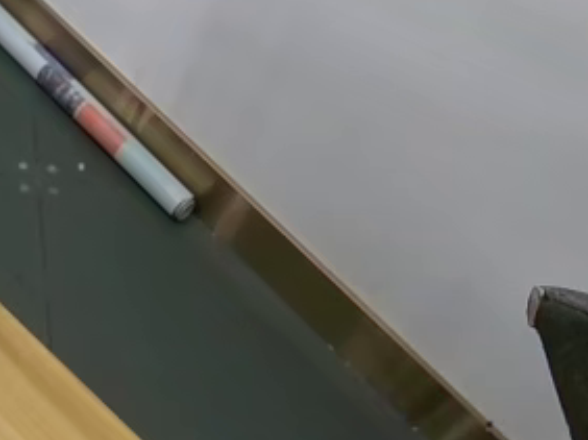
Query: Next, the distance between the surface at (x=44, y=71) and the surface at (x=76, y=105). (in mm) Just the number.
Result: 78
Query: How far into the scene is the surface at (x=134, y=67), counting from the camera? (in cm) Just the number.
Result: 121.0
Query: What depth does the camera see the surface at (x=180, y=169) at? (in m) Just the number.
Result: 1.238
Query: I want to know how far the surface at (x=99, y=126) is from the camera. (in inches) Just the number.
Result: 48.3
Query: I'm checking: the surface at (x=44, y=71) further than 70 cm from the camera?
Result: yes
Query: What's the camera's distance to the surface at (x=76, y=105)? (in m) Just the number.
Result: 1.235
